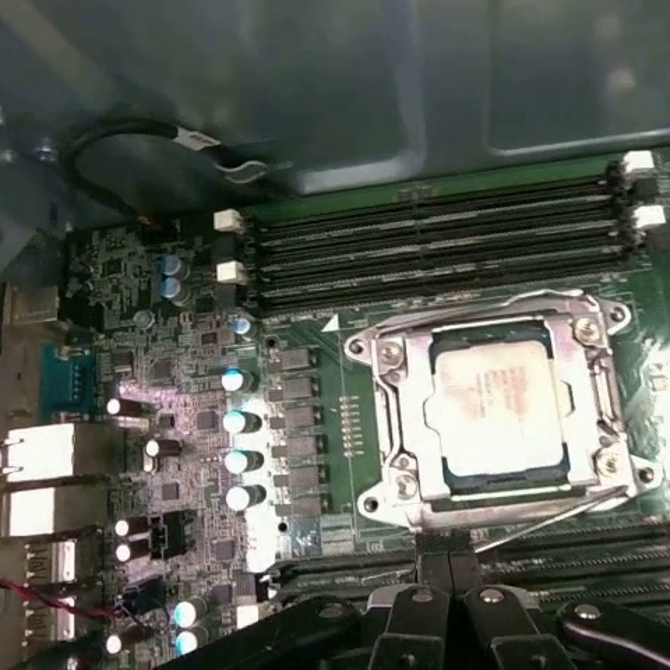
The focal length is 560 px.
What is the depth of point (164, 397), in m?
0.206
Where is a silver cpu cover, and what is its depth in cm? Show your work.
Position in the image: (500, 426)
Opposite edges: (481, 306), (514, 522)
Size in pixels = √((514 - 481)² + (522 - 306)²) = 219 px
True size ≈ 7.6 cm
Distance from the camera = focal length × true size / size in pixels = 560 × 7.6 / 219 = 19.4 cm
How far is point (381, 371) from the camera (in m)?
0.197
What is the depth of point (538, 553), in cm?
18.2
